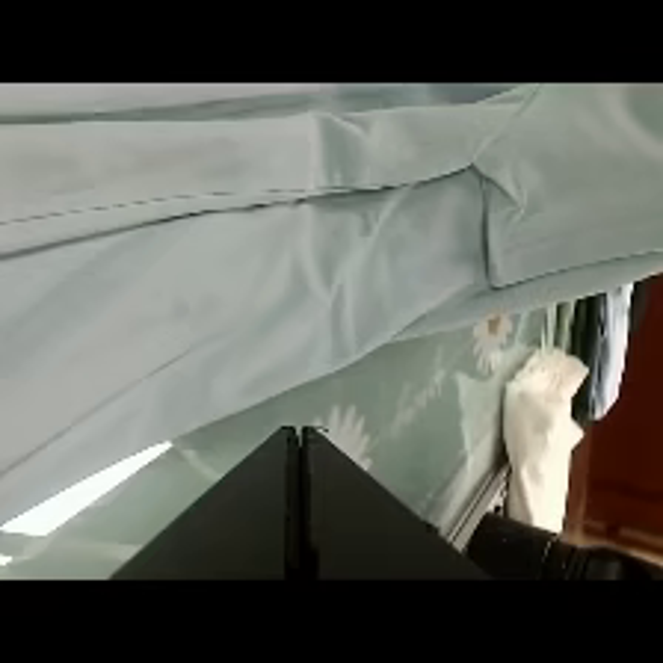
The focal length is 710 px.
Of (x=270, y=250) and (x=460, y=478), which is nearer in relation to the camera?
(x=270, y=250)

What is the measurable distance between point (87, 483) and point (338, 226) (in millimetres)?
190

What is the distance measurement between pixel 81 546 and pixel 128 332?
0.09 m

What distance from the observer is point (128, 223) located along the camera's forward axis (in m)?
0.28

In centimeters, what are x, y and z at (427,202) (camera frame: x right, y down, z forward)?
(7.1, -8.4, 42.5)

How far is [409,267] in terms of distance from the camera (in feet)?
1.41

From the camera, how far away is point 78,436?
0.28 metres

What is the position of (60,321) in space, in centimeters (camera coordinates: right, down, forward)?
(-9.3, -0.8, 26.6)

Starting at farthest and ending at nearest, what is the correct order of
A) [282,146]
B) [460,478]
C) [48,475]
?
[460,478], [282,146], [48,475]

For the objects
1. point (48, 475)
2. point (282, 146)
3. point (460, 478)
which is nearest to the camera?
point (48, 475)

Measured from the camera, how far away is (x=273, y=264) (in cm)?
35.8

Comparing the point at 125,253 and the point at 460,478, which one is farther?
the point at 460,478

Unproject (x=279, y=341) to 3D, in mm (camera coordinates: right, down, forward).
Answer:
(-15, -1, 372)

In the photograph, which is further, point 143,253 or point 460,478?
point 460,478

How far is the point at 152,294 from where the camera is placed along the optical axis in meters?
0.30

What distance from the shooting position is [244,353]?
1.163ft

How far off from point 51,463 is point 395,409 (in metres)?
0.30

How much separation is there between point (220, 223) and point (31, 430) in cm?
12.5

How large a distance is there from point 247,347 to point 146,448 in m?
0.07

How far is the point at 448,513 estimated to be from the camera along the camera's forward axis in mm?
665

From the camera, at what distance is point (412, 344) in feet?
1.76

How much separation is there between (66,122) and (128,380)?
0.10m

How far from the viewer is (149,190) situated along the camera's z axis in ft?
0.95
